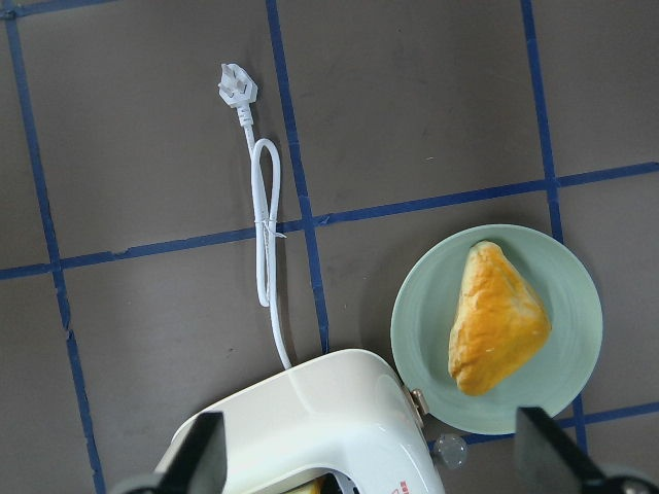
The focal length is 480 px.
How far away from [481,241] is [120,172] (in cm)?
34.9

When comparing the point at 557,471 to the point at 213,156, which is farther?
the point at 213,156

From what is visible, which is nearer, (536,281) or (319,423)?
(319,423)

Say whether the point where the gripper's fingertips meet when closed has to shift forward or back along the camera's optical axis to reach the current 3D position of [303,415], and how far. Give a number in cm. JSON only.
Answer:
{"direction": "forward", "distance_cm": 18.7}

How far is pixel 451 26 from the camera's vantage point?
44.9cm

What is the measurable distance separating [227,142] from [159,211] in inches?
3.67

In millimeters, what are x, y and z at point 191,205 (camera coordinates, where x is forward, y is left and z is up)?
(457, 139, 37)

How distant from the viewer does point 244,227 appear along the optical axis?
1.508ft

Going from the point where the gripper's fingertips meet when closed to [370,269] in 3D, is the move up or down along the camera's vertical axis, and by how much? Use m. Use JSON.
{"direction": "up", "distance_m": 0.035}

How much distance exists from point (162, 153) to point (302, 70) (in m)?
0.155

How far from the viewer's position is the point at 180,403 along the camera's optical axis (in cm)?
47.1

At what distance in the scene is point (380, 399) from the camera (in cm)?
35.3

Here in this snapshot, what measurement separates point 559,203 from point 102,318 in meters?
0.460

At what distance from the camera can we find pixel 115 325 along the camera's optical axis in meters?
0.465

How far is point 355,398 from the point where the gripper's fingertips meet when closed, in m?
0.198

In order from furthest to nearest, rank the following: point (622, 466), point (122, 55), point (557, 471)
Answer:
1. point (622, 466)
2. point (122, 55)
3. point (557, 471)

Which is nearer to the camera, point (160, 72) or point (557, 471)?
point (557, 471)

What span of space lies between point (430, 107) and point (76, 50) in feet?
1.107

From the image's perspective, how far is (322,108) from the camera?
1.485 feet

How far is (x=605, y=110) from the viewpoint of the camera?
457mm

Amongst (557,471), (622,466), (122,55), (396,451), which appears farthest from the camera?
(622,466)

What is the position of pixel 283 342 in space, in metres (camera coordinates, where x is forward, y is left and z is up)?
(0.468, 0.051, -0.097)

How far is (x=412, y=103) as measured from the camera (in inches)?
17.86

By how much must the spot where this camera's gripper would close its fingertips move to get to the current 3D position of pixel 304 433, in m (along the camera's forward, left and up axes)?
(0.160, 0.032, -0.068)

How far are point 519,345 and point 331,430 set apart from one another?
0.674 feet

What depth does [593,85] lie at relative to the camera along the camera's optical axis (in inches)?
17.92

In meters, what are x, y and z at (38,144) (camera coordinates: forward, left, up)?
(0.450, 0.282, 0.094)
